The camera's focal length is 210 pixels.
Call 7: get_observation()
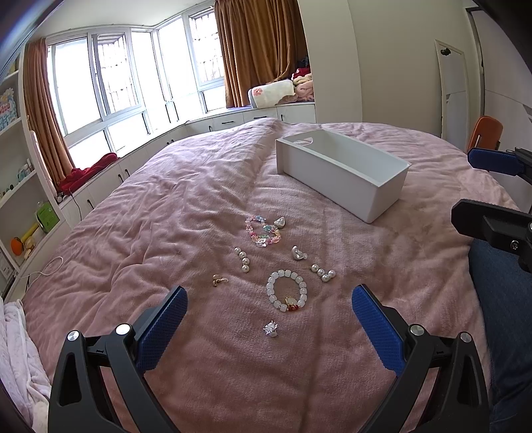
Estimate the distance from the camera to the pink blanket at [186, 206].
Looks like 18.2 inches.
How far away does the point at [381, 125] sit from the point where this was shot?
Its depth is about 35.7 inches.
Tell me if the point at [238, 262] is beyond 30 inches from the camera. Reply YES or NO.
NO
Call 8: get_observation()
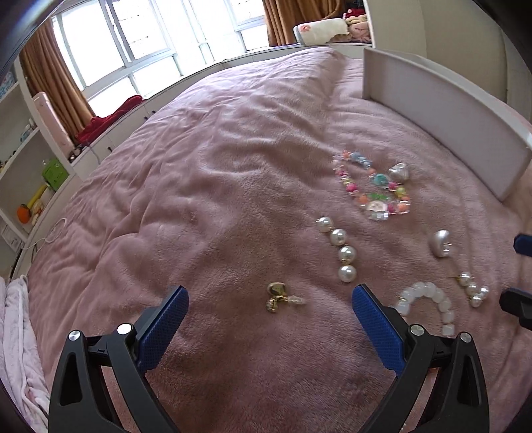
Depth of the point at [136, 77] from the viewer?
Looks like 52.0 inches.
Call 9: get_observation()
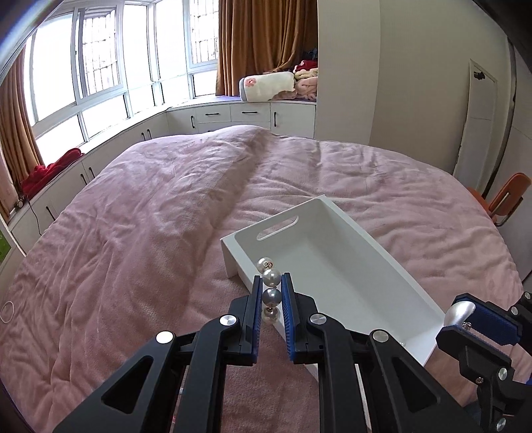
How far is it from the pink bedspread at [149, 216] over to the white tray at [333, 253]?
Roughly 15.9 inches in a straight line.
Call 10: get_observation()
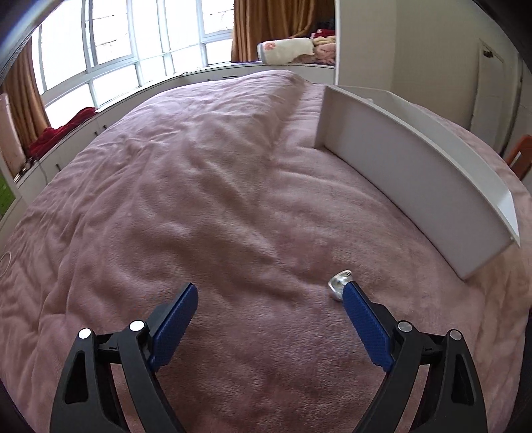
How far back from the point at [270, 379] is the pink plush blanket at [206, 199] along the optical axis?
The pink plush blanket at [206, 199] is farther by 3.4 inches.
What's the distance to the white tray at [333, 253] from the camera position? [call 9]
Approximately 13.7 inches.
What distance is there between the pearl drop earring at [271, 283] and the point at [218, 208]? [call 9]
roughly 13.8 inches
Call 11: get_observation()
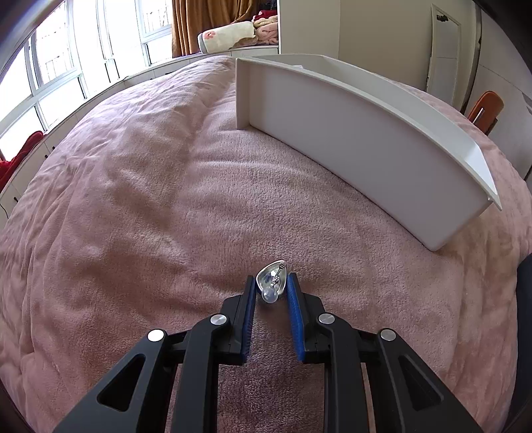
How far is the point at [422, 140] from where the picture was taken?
I'd estimate 4.2 inches.
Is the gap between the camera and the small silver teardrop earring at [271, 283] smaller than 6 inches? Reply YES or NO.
YES
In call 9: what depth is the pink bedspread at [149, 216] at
Maybe 16.6 inches.
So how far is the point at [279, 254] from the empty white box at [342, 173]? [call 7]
It's about 7.9 inches.
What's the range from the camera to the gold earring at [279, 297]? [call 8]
5.1 inches.
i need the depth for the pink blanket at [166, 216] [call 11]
Close to 6.6 inches.
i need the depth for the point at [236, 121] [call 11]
Around 9.5 inches.
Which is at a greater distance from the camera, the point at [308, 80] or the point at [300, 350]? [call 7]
I'd go with the point at [308, 80].
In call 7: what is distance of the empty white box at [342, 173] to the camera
About 14.5 inches.
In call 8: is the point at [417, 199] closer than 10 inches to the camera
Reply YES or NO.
YES
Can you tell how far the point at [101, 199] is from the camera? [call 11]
Its depth is about 6.1 inches.
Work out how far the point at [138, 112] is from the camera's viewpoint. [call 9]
Maybe 73.0 inches.
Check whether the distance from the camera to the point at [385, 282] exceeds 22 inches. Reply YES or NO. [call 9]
NO
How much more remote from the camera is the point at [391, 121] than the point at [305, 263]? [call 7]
38.3 inches more distance.
